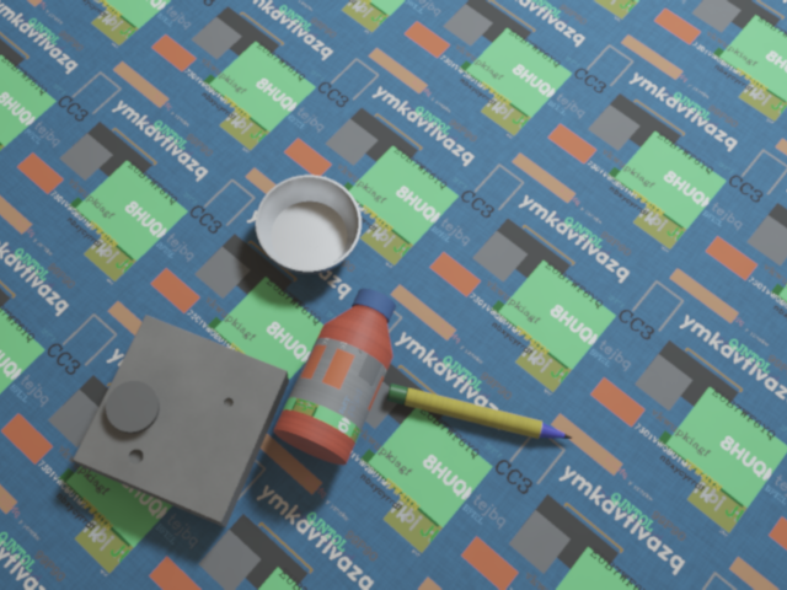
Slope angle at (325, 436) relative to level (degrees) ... 19 degrees
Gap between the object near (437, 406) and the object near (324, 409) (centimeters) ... 0.9 centimetres
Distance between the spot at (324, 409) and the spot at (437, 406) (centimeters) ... 9.4 centimetres
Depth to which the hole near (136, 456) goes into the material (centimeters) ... 0.4 centimetres
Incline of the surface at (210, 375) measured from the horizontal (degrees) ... 0 degrees
